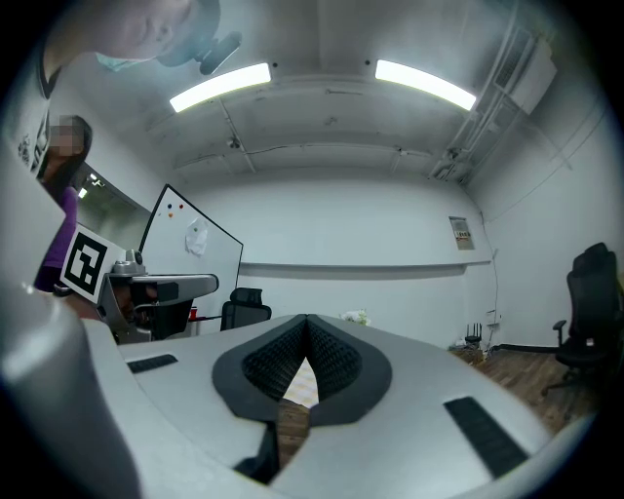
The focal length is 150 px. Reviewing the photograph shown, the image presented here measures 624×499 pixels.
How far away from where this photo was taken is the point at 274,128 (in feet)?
5.863

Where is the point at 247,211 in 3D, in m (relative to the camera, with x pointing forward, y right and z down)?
(2.042, -0.932, -0.508)

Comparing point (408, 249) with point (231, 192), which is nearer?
point (408, 249)

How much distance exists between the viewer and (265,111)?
1.553 meters

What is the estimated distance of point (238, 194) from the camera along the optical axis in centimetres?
217.0

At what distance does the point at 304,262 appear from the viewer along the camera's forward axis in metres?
1.720

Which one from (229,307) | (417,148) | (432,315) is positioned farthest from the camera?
(417,148)

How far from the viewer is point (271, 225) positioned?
6.312ft

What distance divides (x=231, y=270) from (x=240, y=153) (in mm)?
1740

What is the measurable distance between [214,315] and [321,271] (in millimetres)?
1276

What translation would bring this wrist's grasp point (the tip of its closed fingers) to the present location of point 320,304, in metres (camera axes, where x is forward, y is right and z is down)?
(1.558, 0.122, 0.645)

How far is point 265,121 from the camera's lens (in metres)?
1.684

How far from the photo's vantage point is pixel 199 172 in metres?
2.260

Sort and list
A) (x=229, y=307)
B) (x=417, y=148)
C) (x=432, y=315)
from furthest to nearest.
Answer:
(x=417, y=148)
(x=432, y=315)
(x=229, y=307)

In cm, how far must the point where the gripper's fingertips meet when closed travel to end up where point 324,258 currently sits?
162.1

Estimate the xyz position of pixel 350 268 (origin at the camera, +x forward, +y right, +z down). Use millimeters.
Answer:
(1773, 494, 285)

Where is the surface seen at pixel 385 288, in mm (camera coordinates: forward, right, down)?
(1648, 916, 532)

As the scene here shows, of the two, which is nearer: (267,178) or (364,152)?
(364,152)

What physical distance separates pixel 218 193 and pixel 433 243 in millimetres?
3398

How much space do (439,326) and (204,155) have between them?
14.595 ft

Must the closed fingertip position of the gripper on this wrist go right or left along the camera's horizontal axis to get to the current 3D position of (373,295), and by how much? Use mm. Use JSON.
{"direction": "right", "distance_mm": 766}

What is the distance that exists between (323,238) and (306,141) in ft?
4.570

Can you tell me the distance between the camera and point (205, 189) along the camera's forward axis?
7.570 ft

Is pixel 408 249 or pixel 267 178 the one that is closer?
pixel 408 249

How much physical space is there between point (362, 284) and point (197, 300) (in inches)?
67.58

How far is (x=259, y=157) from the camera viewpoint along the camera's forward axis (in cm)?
207.7

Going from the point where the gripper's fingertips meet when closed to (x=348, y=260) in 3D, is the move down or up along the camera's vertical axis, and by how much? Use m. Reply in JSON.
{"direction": "down", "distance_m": 0.125}
